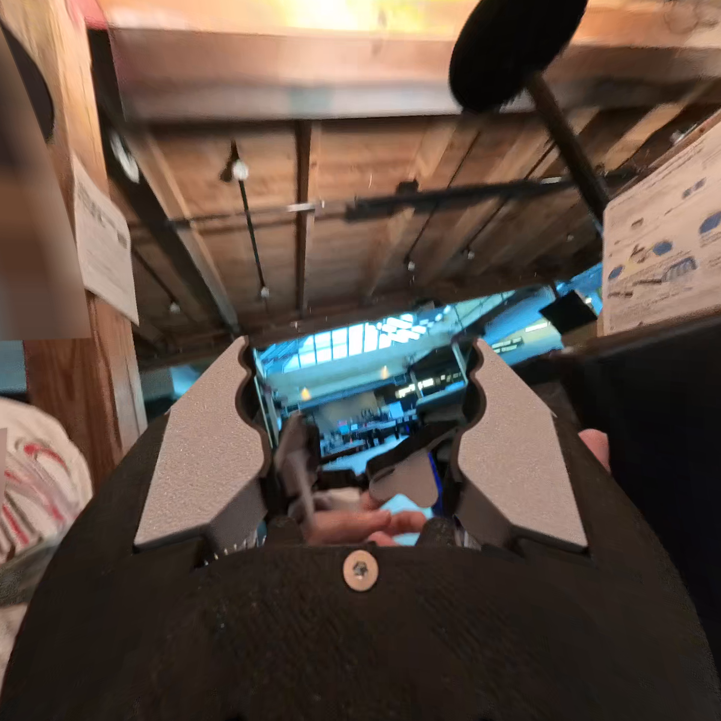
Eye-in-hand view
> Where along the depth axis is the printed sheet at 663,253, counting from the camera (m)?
Its depth is about 0.463 meters.
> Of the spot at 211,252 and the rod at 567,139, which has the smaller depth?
The rod at 567,139, I think.
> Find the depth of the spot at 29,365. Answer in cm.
The depth is 73.2 centimeters.
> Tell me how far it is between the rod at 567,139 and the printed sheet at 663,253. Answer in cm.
Roughly 60.5 centimeters.
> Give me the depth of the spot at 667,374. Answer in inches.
Its depth is about 5.5 inches.
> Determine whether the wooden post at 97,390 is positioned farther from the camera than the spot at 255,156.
no
